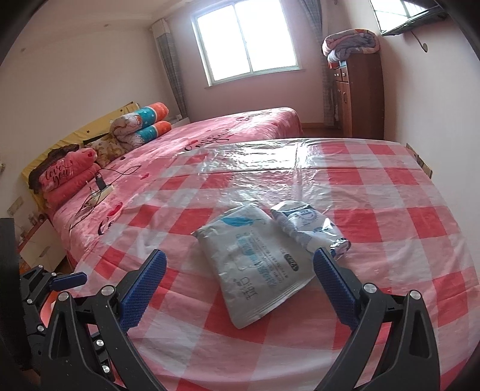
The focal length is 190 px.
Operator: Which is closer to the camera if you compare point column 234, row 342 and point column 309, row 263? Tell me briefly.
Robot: Going with point column 234, row 342.
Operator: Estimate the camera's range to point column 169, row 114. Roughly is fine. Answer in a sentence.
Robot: It's 271 centimetres away.
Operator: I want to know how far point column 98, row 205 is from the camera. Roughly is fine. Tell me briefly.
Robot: Roughly 73 centimetres.
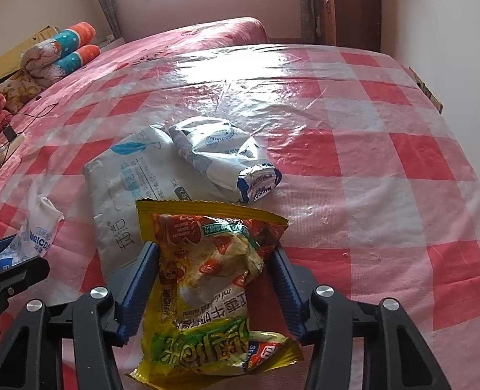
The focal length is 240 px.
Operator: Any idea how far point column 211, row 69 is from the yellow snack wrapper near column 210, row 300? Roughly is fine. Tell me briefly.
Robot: approx 33 centimetres
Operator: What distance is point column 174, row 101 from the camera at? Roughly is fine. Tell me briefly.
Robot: Maybe 27 centimetres.
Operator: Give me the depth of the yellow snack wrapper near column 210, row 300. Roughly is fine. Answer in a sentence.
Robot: I'd say 9 centimetres.
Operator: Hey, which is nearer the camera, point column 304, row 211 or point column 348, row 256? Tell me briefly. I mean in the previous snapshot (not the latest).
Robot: Going with point column 348, row 256.
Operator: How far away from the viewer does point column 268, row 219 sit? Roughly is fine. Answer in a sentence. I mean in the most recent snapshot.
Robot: It's 11 centimetres away.
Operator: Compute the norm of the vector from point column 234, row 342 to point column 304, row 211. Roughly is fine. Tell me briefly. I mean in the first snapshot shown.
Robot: Roughly 15 centimetres.
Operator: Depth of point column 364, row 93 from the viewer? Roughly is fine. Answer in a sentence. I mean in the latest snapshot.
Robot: I'd estimate 23 centimetres.
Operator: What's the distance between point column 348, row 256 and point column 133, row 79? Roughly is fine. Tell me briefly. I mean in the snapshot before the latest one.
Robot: Straight line: 320 centimetres.
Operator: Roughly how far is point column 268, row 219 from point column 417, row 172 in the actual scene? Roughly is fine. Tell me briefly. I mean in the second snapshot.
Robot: Around 14 centimetres.
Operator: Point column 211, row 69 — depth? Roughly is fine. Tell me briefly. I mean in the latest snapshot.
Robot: 32 centimetres.
